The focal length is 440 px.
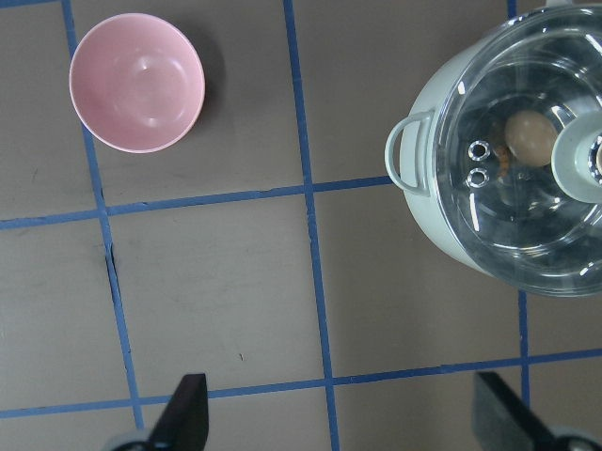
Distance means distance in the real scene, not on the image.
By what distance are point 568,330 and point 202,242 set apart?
45.1cm

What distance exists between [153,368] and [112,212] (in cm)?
19.6

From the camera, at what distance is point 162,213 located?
0.505 metres

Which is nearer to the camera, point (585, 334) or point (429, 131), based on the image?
point (429, 131)

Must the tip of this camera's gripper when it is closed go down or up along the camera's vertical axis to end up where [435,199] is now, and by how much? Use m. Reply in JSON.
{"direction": "up", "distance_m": 0.080}

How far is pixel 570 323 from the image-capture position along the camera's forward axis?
1.713 ft

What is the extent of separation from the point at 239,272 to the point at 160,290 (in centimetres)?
9.7

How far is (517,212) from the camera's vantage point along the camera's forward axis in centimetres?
45.4

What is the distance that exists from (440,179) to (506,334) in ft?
0.874

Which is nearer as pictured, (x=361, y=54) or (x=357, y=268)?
(x=361, y=54)

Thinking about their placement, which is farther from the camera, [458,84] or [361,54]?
[361,54]

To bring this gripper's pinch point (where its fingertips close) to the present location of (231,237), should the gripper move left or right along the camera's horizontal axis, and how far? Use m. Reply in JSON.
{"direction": "left", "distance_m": 0.098}

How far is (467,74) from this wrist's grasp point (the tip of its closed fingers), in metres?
0.293

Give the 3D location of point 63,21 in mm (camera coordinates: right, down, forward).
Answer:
(-265, -224, 475)

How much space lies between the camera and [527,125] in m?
0.414

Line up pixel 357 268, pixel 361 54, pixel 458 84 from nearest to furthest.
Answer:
pixel 458 84, pixel 361 54, pixel 357 268

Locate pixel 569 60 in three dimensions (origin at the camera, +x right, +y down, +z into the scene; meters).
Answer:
(0.247, -0.153, 0.404)

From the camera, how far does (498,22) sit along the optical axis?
474mm

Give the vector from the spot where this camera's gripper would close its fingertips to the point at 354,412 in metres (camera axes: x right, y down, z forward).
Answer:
(0.049, 0.174, 0.378)

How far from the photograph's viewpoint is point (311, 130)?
49.1 centimetres

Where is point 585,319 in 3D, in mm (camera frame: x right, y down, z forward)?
(337, 115, 522)

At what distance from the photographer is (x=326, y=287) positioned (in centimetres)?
51.7

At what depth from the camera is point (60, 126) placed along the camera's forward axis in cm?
49.1

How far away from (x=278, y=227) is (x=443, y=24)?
0.949ft

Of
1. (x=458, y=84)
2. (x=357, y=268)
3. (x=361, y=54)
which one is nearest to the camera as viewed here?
(x=458, y=84)

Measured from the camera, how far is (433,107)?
14.96 inches

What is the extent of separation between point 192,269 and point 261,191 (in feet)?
0.408
